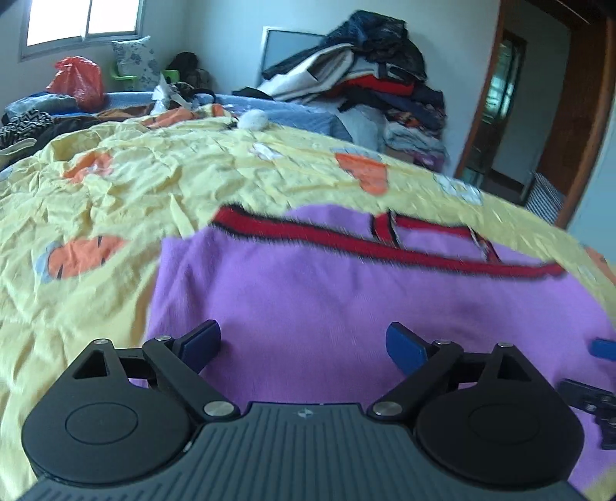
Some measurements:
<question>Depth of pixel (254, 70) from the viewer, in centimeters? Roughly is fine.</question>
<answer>209</answer>
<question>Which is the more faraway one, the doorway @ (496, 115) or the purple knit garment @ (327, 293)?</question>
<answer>doorway</answer>
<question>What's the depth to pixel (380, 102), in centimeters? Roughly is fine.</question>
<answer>156</answer>
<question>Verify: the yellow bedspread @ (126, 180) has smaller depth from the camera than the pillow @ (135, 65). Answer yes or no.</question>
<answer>Yes</answer>
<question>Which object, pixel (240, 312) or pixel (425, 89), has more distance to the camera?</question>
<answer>pixel (425, 89)</answer>
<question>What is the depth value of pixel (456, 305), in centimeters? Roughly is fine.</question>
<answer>21</answer>
